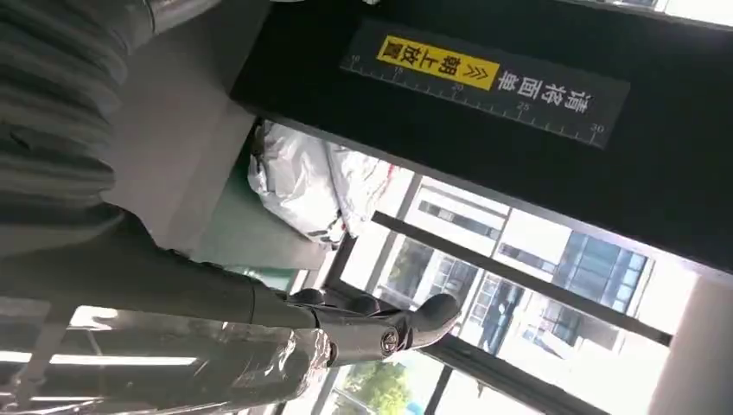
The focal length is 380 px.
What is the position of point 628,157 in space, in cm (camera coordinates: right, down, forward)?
(17.1, -3.4, 24.2)

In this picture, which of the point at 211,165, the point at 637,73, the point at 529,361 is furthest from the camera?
the point at 529,361

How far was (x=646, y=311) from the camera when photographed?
2.21 metres

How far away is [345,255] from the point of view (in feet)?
7.70

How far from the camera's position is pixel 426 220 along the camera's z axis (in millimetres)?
2648

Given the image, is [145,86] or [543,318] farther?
[543,318]

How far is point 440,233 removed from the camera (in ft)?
8.53

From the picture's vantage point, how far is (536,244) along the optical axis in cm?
245.8

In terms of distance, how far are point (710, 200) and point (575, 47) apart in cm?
13.1

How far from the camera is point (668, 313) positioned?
218.1 centimetres

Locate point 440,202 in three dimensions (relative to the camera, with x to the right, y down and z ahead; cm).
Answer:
(52.3, -5.2, 267.2)

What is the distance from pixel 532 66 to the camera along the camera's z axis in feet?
0.88

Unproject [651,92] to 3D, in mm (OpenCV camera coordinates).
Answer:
(188, -78, 245)

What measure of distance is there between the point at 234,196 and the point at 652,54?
38.6cm

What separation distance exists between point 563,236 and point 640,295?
54.5 cm

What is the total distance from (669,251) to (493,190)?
0.11 m

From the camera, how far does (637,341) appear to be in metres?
2.09

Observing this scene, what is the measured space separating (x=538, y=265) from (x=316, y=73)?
243.6cm

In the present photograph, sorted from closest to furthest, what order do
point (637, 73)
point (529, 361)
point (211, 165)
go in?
point (637, 73) < point (211, 165) < point (529, 361)

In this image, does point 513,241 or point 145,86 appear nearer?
point 145,86

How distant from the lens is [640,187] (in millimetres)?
241

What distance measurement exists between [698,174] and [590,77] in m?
0.09

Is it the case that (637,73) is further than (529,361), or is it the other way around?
(529,361)
